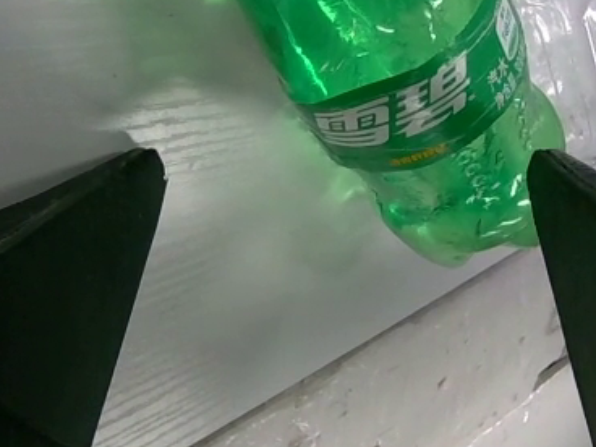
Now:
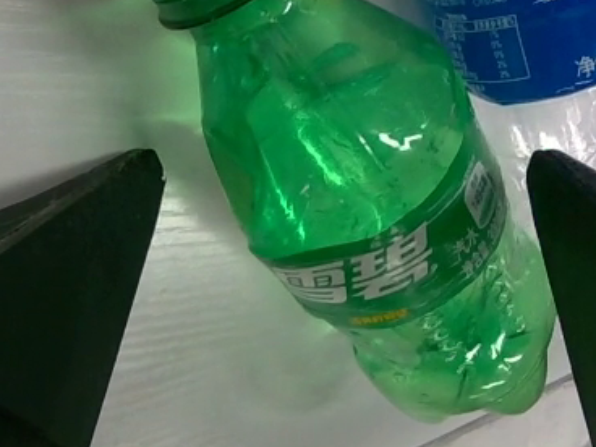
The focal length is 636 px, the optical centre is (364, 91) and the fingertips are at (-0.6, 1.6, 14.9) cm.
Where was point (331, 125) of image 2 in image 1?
out of view
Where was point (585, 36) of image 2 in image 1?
out of view
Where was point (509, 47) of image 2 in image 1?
out of view
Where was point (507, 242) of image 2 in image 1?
[526, 82]
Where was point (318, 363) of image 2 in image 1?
[340, 229]
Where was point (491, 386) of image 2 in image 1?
[508, 223]
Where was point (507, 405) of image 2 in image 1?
[521, 240]
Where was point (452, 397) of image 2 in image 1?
[474, 236]
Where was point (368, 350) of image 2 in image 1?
[398, 198]
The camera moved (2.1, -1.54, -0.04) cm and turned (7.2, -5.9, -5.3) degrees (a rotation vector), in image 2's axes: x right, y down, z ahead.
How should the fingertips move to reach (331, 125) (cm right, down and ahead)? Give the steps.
Same point in image 1: out of view, so can't triangulate
Depth ≈ 12.0 cm
Right of the camera = (x - centre x) * depth / focal length = (331 - 364) * 12.0 / 636 = -0.6 cm
Down from the camera = (y - centre y) * depth / focal length = (125 - 91) * 12.0 / 636 = 0.6 cm
Offset = (right, down, depth) - fingertips = (-0.6, 0.6, 12.0) - (-0.6, 1.6, 14.9) = (0.0, -1.0, -2.9) cm
Between the fingers? no
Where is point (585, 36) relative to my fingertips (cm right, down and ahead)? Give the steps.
Same point in image 1: out of view, so can't triangulate
Depth ≈ 15.4 cm
Right of the camera = (x - centre x) * depth / focal length = (585 - 364) * 15.4 / 636 = 5.4 cm
Down from the camera = (y - centre y) * depth / focal length = (36 - 91) * 15.4 / 636 = -1.3 cm
Offset = (right, down, depth) - fingertips = (5.4, -1.3, 15.4) - (-0.6, 1.6, 14.9) = (6.0, -2.9, 0.5) cm
Between the fingers? no
